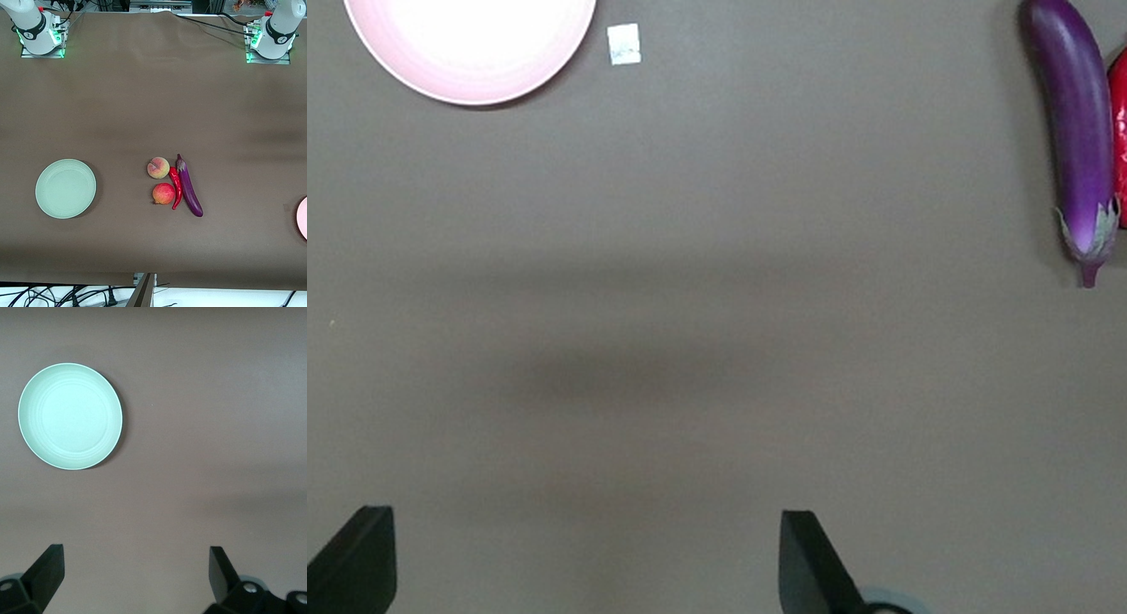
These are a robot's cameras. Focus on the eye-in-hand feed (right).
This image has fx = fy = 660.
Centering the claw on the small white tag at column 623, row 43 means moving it 0.3cm right and 21.8cm up.
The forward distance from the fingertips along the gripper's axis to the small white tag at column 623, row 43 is 38.6cm.
